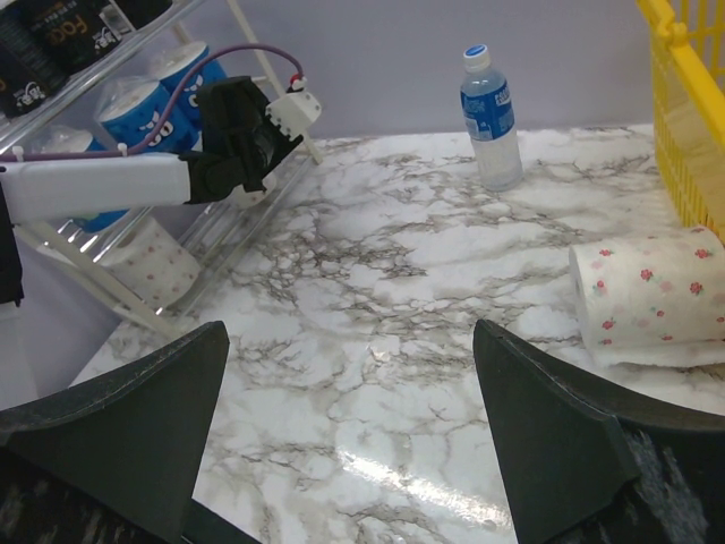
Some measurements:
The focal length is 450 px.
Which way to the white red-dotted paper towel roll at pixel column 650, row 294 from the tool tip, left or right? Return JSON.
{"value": "right"}

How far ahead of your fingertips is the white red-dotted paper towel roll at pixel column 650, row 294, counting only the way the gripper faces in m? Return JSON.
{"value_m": 0.154}

